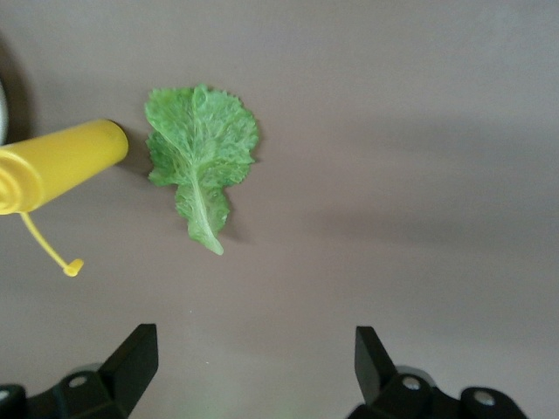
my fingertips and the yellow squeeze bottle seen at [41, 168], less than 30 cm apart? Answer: Yes
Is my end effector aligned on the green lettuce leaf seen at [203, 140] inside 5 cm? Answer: No
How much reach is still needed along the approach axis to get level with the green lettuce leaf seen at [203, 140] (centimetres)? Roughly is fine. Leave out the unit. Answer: 19
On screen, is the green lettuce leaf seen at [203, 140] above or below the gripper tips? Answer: Above
